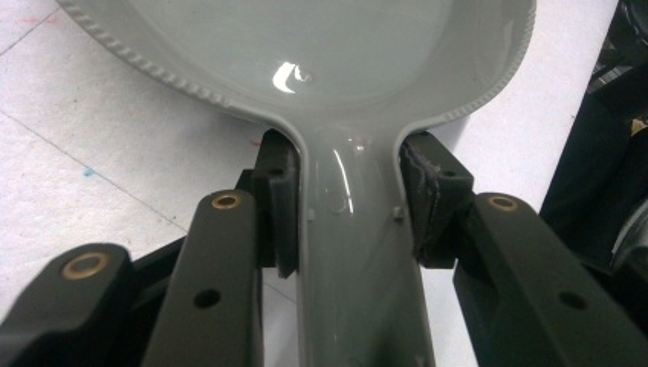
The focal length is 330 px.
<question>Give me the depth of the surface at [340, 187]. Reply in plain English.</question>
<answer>Roughly 93 mm.</answer>
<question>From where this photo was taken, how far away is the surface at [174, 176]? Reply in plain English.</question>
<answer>Roughly 111 mm from the viewpoint.</answer>
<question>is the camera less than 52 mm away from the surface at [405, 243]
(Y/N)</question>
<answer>N</answer>
